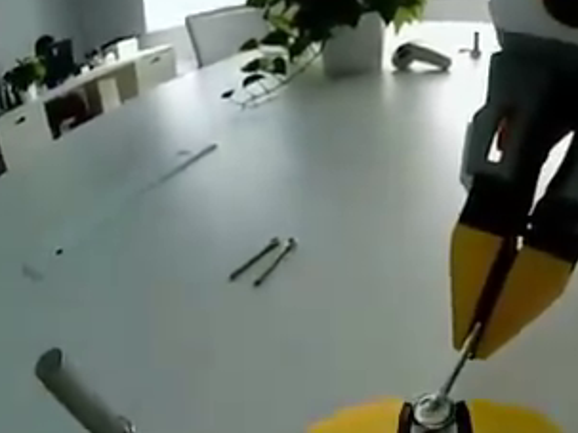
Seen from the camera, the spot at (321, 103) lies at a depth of sixty-three centimetres.
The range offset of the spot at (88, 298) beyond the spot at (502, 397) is fourteen centimetres.
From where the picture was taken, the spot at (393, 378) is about nineteen centimetres away.
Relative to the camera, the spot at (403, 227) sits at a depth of thirty centimetres.
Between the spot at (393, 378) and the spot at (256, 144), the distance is thirty-eight centimetres.
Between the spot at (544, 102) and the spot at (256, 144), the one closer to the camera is the spot at (544, 102).
